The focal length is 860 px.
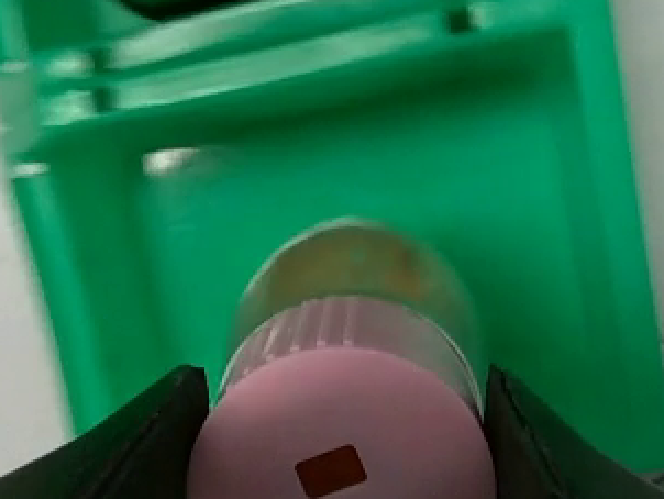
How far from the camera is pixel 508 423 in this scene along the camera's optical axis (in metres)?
0.123

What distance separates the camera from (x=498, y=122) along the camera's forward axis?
27.9 centimetres

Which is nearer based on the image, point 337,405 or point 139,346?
point 337,405

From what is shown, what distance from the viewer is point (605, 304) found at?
0.703ft

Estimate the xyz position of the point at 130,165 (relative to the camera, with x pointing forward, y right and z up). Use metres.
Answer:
(0.294, -0.067, 0.028)

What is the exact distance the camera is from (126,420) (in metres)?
0.119

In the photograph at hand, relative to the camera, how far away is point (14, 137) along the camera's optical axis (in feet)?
0.812

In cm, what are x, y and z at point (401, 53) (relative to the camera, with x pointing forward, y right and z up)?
(20.8, 1.7, 4.7)

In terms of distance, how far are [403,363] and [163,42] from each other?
0.130 meters

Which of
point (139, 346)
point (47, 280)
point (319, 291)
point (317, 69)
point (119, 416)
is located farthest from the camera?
point (139, 346)

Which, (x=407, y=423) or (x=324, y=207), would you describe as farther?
(x=324, y=207)

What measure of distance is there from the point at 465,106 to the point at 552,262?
5.9 centimetres

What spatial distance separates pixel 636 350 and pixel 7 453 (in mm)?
230

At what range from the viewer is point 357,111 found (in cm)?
28.5

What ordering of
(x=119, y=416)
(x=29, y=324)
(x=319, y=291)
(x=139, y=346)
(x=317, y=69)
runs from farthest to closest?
(x=29, y=324) > (x=139, y=346) > (x=317, y=69) > (x=319, y=291) > (x=119, y=416)

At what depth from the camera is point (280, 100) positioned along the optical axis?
0.743ft

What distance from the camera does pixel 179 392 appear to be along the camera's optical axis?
0.438 feet

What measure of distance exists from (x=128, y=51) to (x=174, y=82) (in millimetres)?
15

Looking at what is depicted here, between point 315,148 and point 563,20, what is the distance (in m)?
0.109

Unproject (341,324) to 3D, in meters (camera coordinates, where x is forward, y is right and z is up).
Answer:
(0.127, 0.002, -0.011)

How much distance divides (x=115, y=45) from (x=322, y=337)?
0.128 metres

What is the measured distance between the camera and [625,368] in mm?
207

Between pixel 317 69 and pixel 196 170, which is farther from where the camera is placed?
pixel 196 170
